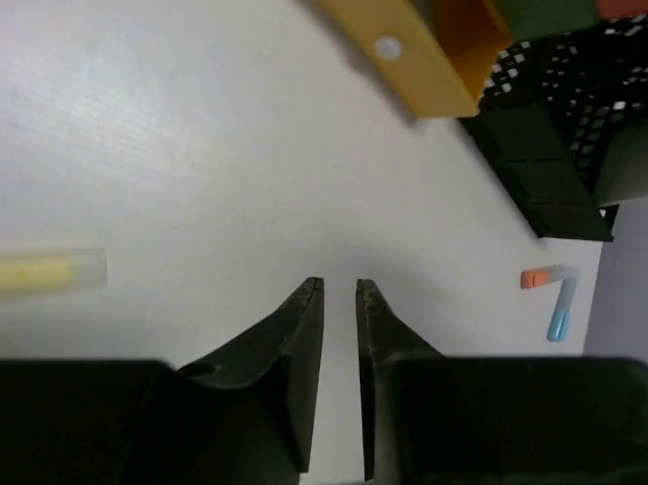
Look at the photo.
lateral correction for the pulled-out yellow drawer at [439, 73]: right
forward gripper travel left to the pulled-out yellow drawer at [439, 73]: 247 mm
